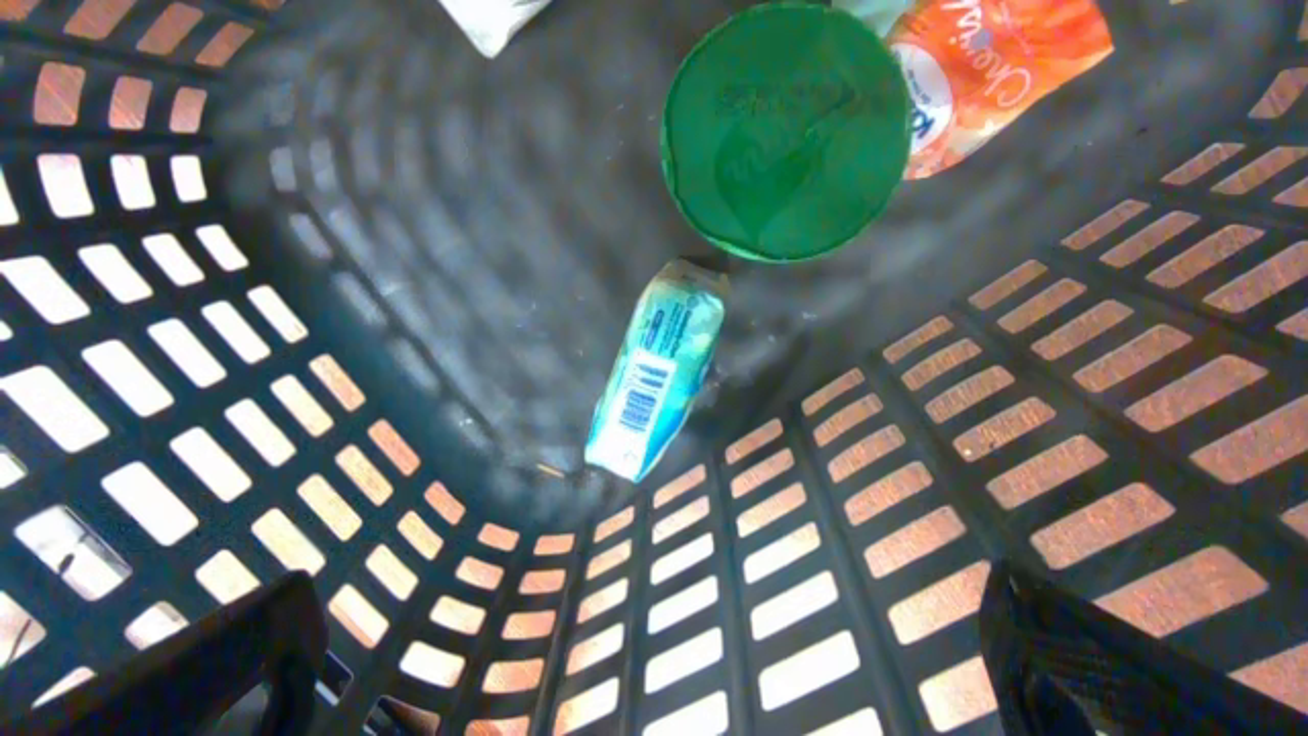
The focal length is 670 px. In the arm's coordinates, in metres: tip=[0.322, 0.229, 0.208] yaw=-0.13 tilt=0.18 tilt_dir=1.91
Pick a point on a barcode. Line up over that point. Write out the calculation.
Barcode: pixel (655, 373)
Where the gripper would land: (686, 350)
Offset right in the image ≈ -0.010 m
Offset up in the image ≈ -0.007 m
Image right, in the arm's axes = (cos(yaw), sin(yaw)) = (cos(-0.13), sin(-0.13)) = (0.992, -0.130)
Image up, in the arm's axes = (-sin(yaw), cos(yaw)) = (0.130, 0.992)
Move = offset right * image right + offset up * image up = -0.010 * (0.992, -0.130) + (-0.007) * (0.130, 0.992) = (-0.011, -0.006) m
Target = tip + move = (0.322, 0.229) + (-0.011, -0.006) = (0.311, 0.223) m
Distance to move = sqrt((-0.011)^2 + (-0.006)^2) = 0.013 m
Lined up before moving (within 0.02 m)? 0.013 < 0.02, so yes
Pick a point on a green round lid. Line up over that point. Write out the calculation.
Green round lid: pixel (787, 129)
Where the gripper would land: (686, 350)
Offset right in the image ≈ 0.026 m
Offset up in the image ≈ 0.070 m
Image right, in the arm's axes = (cos(yaw), sin(yaw)) = (cos(-0.13), sin(-0.13)) = (0.992, -0.130)
Image up, in the arm's axes = (-sin(yaw), cos(yaw)) = (0.130, 0.992)
Move = offset right * image right + offset up * image up = 0.026 * (0.992, -0.130) + 0.070 * (0.130, 0.992) = (0.035, 0.066) m
Target = tip + move = (0.322, 0.229) + (0.035, 0.066) = (0.357, 0.295) m
Distance to move = sqrt(0.035^2 + 0.066^2) = 0.075 m
Lined up before moving (within 0.02 m)? 0.075 >= 0.02, so no
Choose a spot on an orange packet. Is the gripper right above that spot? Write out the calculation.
Orange packet: pixel (1004, 60)
Where the gripper would land: (686, 350)
Offset right in the image ≈ 0.101 m
Offset up in the image ≈ 0.095 m
Image right, in the arm's axes = (cos(yaw), sin(yaw)) = (cos(-0.13), sin(-0.13)) = (0.992, -0.130)
Image up, in the arm's axes = (-sin(yaw), cos(yaw)) = (0.130, 0.992)
Move = offset right * image right + offset up * image up = 0.101 * (0.992, -0.130) + 0.095 * (0.130, 0.992) = (0.113, 0.081) m
Target = tip + move = (0.322, 0.229) + (0.113, 0.081) = (0.435, 0.310) m
Distance to move = sqrt(0.113^2 + 0.081^2) = 0.139 m
Lined up (within 0.02 m)? 0.139 >= 0.02, so no
